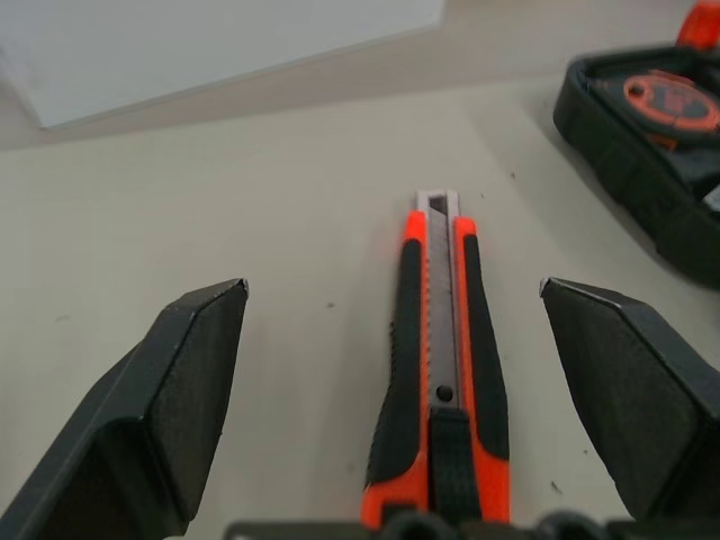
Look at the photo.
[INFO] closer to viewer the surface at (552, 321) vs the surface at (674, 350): the surface at (674, 350)
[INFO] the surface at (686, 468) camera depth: 61 mm
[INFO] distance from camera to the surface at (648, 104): 211 mm
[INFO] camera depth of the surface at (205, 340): 76 mm
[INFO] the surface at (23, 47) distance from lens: 194 mm
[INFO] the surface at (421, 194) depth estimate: 197 mm
